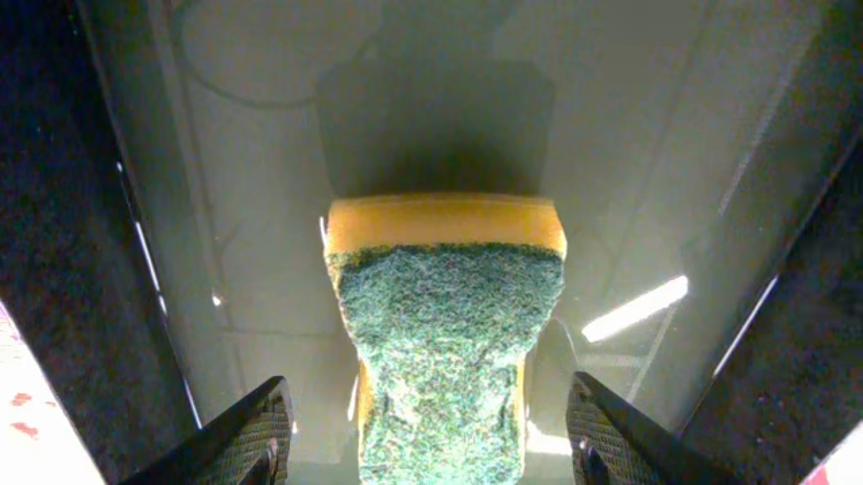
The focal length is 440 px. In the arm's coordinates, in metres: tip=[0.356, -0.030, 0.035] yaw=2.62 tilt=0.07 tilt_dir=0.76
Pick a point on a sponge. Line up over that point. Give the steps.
Sponge: pixel (445, 262)
Where the gripper would land: (430, 353)
Offset right in the image ≈ 0.003 m
Offset up in the image ≈ 0.026 m
Image right, in the arm's axes = (cos(yaw), sin(yaw)) = (cos(2.62), sin(2.62)) = (-0.867, 0.498)
Image up, in the arm's axes = (-sin(yaw), cos(yaw)) = (-0.498, -0.867)
Move = offset right · image right + offset up · image up = 0.003 · (-0.867, 0.498) + 0.026 · (-0.498, -0.867) = (-0.016, -0.021) m
Target = tip + move = (0.356, -0.030) + (-0.016, -0.021) = (0.340, -0.051) m
Distance to move = √((-0.016)² + (-0.021)²) = 0.026 m
Lined up already (within 0.02 m)? 0.026 ≥ 0.02, so no
